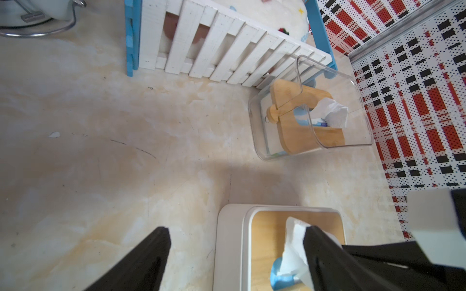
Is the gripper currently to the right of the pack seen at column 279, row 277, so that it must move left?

no

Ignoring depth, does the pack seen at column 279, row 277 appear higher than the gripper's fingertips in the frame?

no

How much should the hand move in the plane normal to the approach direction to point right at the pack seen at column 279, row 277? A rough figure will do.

5 centimetres to the right, 10 centimetres down

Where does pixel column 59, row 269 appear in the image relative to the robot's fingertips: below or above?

below

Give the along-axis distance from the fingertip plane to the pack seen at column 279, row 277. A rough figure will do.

roughly 3 centimetres

